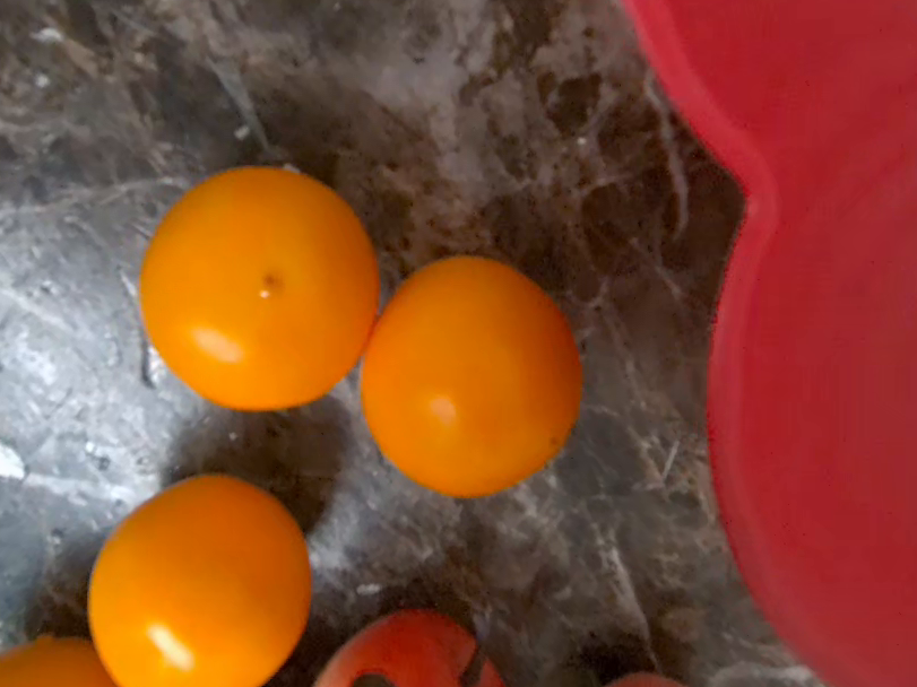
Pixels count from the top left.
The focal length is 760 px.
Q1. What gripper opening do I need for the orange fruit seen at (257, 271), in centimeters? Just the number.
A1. 3.1

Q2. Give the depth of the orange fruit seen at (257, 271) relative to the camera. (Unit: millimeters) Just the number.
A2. 98

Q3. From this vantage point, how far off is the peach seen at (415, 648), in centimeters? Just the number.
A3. 12.8

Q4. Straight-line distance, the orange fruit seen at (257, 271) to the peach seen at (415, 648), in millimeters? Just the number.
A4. 69

